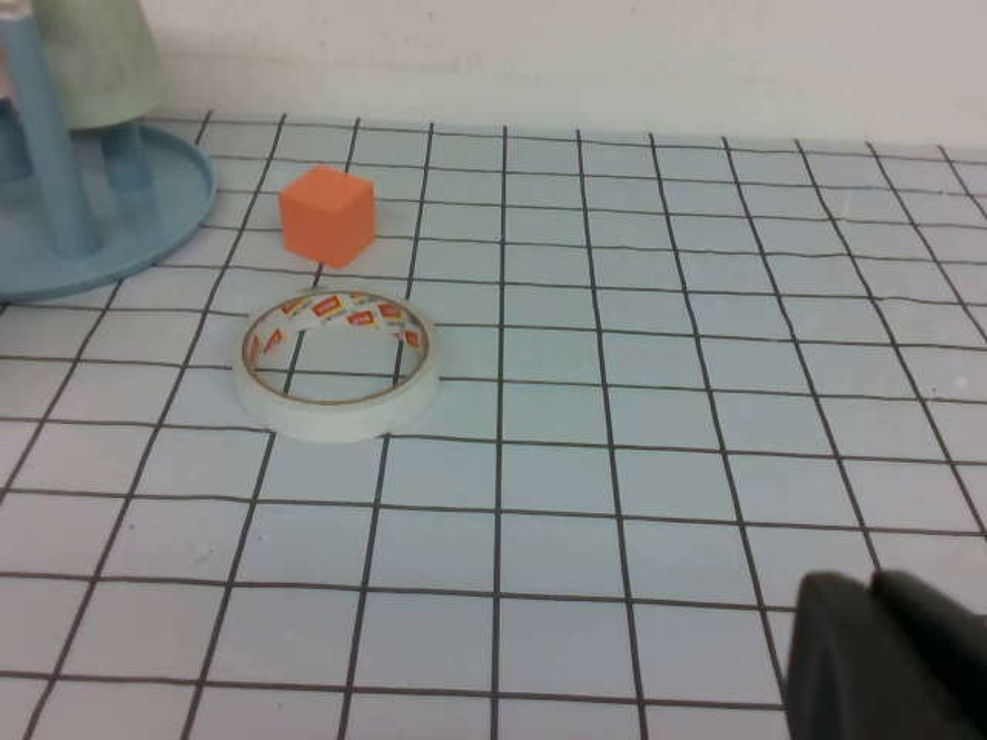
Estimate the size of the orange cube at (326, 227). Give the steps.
Actual size ≈ 5.3 cm
Endpoints: (326, 167), (326, 264)
Apparent size = 264 − 167 = 97 px
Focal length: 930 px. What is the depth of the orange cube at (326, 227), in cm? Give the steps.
Distance from the camera = focal length × actual size / apparent size = 930 × 5.3 / 97 = 50.8 cm
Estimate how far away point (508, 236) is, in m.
0.537
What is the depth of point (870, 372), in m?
0.460
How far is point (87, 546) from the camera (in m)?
0.354
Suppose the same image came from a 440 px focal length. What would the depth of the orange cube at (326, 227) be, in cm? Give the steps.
Distance from the camera = focal length × actual size / apparent size = 440 × 5.3 / 97 = 24.0 cm
